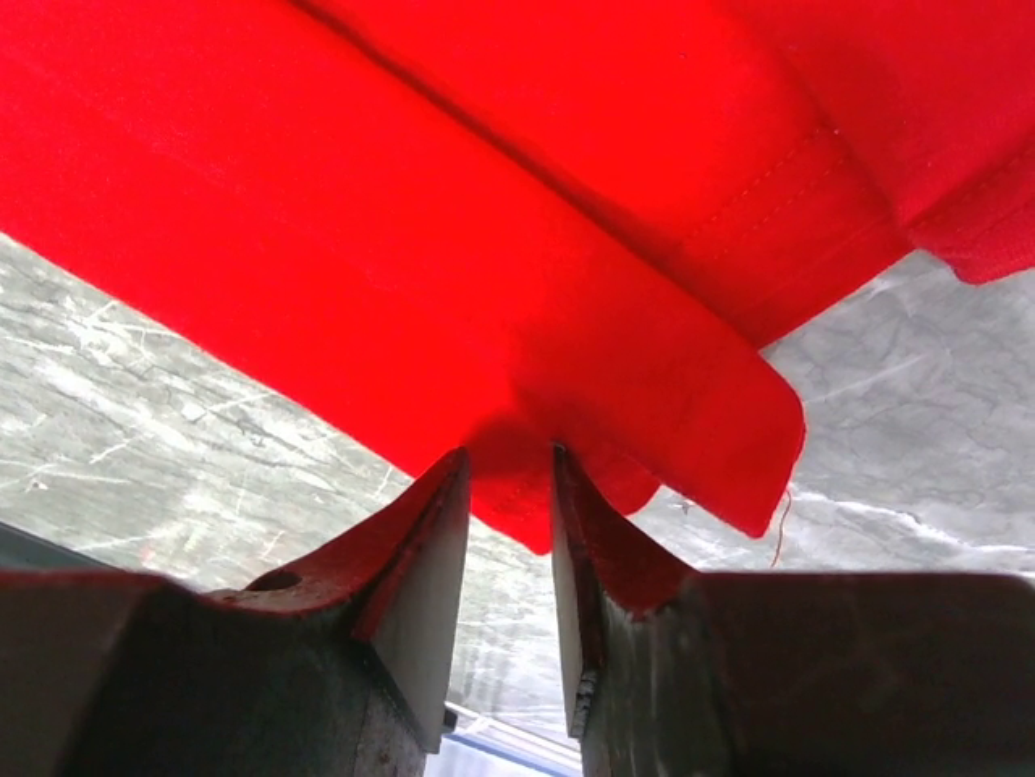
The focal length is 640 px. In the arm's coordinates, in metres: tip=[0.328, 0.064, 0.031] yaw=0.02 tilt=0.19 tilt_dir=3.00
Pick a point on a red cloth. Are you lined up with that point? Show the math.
Red cloth: at (502, 227)
Going straight down, the gripper lands at: (511, 448)
Offset right in the picture: about 0.000 m
Offset up in the picture: about 0.060 m
Picture right, in the arm's axes = (cos(yaw), sin(yaw)) = (cos(0.02), sin(0.02)) = (1.000, 0.020)
Picture up, in the arm's axes = (-sin(yaw), cos(yaw)) = (-0.020, 1.000)
Move = offset right * picture right + offset up * picture up = 0.000 * (1.000, 0.020) + 0.060 * (-0.020, 1.000) = (-0.001, 0.060) m
Goal = tip + move = (0.328, 0.064) + (-0.001, 0.060) = (0.327, 0.124) m
Distance to move = sqrt((-0.001)^2 + 0.060^2) = 0.060 m
Lined up (within 0.02 m)? 0.060 >= 0.02, so no
